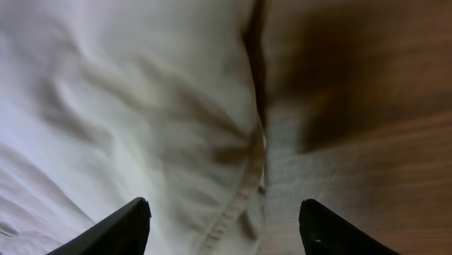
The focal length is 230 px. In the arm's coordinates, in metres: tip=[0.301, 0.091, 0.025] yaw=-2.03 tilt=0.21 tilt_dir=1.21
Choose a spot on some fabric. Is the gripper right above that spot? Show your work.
Fabric: at (129, 119)
Spot straight below the gripper: (236, 166)
Offset right in the picture ≈ -0.061 m
Offset up in the picture ≈ 0.021 m
Picture right, in the arm's axes = (cos(yaw), sin(yaw)) = (cos(-2.03), sin(-2.03)) = (-0.443, -0.896)
Picture up, in the arm's axes = (-sin(yaw), cos(yaw)) = (0.896, -0.443)
Move = offset right × picture right + offset up × picture up = -0.061 × (-0.443, -0.896) + 0.021 × (0.896, -0.443) = (0.046, 0.045) m
Goal = tip + move = (0.301, 0.091) + (0.046, 0.045) = (0.347, 0.136) m
Distance to move = √(0.046² + 0.045²) = 0.064 m
Lined up (within 0.02 m)? 0.064 ≥ 0.02, so no
